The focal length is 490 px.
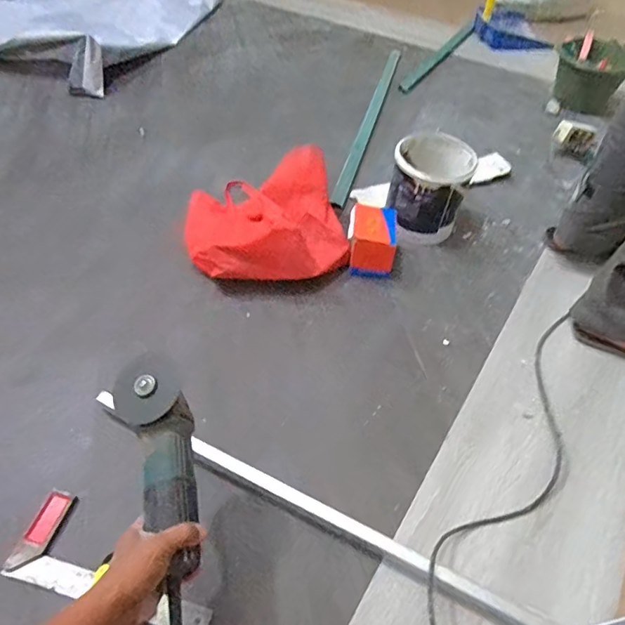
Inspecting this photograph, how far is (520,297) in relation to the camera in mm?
1058

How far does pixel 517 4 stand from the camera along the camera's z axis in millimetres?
1910

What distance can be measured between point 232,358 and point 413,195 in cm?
51.3

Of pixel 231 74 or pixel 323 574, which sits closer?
pixel 323 574

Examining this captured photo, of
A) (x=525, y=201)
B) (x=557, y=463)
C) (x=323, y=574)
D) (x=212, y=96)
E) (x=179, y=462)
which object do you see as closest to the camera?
(x=179, y=462)

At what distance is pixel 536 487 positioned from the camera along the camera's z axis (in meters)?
0.785

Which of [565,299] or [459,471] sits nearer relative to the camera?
[459,471]

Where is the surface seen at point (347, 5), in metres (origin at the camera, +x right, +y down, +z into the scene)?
(0.148, -1.276, 2.041)

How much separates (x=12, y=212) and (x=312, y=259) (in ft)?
2.679

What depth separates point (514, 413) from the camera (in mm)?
875

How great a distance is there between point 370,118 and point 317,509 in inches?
46.86

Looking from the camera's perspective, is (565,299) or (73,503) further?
(565,299)

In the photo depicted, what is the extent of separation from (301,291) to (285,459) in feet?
1.210

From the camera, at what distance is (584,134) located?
134.6 cm

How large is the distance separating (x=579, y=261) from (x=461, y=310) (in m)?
0.327

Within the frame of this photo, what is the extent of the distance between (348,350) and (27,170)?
3.518 ft

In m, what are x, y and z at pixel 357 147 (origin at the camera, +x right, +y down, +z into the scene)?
(0.128, -0.475, 1.407)

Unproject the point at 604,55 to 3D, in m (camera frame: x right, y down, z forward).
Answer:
(0.900, -0.792, 1.512)

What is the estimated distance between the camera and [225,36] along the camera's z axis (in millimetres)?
1799

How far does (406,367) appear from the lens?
941mm

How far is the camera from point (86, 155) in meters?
1.435

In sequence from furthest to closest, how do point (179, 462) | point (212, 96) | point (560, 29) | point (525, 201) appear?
point (560, 29)
point (212, 96)
point (525, 201)
point (179, 462)

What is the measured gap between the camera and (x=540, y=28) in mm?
1939
